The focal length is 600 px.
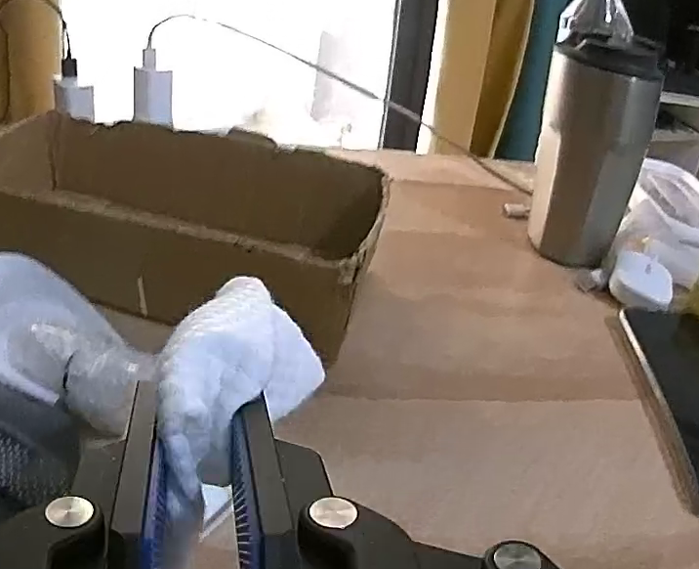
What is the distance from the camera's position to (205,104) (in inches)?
89.99

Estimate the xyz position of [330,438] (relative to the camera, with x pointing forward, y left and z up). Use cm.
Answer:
(28.1, 0.7, -7.3)

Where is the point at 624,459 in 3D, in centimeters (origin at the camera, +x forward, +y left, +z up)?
(29.0, -15.1, -9.3)

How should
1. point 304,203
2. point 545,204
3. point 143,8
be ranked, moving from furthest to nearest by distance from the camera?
1. point 143,8
2. point 545,204
3. point 304,203

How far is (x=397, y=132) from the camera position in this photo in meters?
1.43

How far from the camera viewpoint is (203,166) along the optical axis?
400 millimetres

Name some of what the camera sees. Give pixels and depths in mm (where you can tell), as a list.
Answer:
- desk (497, 430): 299 mm
- white cloth (232, 351): 113 mm
- cardboard box (164, 224)

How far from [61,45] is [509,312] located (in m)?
0.57

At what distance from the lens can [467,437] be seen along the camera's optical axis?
0.963 ft

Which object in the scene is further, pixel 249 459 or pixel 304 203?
pixel 304 203

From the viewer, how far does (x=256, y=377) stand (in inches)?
4.41

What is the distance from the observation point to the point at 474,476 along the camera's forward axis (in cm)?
27.3

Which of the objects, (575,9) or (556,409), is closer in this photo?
(556,409)

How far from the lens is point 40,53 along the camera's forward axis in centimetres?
58.4

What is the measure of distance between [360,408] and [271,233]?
0.16 meters

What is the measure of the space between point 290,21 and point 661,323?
5.942ft

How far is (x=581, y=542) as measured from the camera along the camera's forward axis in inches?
9.67

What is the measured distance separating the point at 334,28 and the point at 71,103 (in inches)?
63.75
